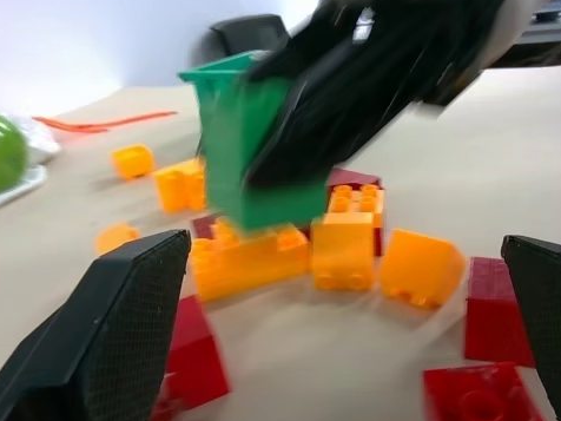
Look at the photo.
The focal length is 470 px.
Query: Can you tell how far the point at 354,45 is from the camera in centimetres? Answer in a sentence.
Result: The depth is 13.9cm.
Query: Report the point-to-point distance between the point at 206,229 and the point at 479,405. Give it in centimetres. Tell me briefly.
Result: Straight line: 18.8cm.
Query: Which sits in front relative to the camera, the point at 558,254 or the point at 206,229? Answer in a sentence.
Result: The point at 558,254 is closest.
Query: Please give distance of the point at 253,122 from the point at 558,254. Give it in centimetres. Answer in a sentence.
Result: The distance is about 8.6cm.
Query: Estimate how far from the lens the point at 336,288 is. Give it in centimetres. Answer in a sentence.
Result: It's about 22.6cm away.
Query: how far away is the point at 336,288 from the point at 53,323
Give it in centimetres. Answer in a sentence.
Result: They're about 17.3cm apart.
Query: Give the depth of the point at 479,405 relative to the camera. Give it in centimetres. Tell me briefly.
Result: 13.2cm, roughly.
